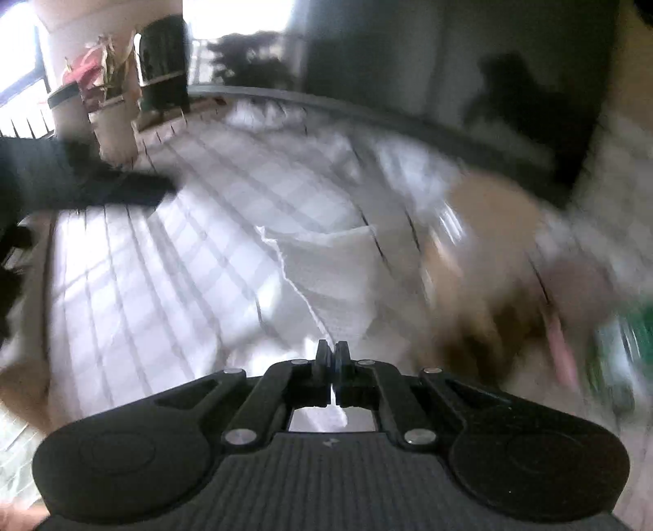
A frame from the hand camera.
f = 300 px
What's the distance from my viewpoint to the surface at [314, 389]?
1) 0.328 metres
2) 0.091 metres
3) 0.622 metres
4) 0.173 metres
2
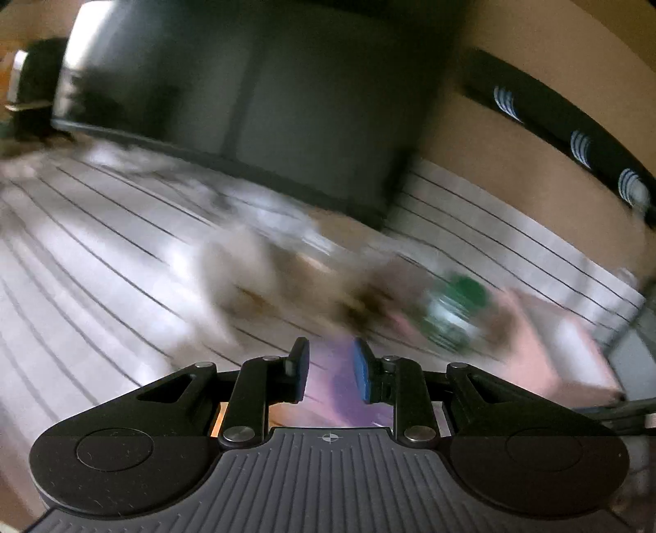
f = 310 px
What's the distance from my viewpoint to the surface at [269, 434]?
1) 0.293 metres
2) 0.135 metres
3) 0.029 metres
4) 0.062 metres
4
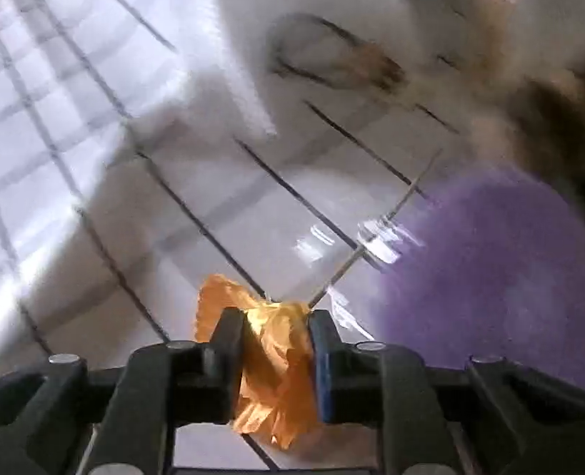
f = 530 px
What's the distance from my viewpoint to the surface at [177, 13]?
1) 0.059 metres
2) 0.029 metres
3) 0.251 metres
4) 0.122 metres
3
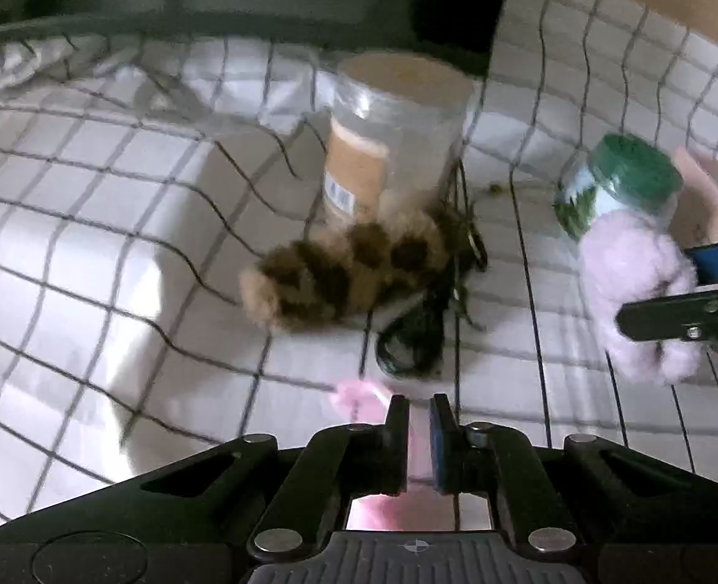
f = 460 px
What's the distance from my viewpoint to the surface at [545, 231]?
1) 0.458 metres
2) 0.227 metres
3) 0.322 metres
3
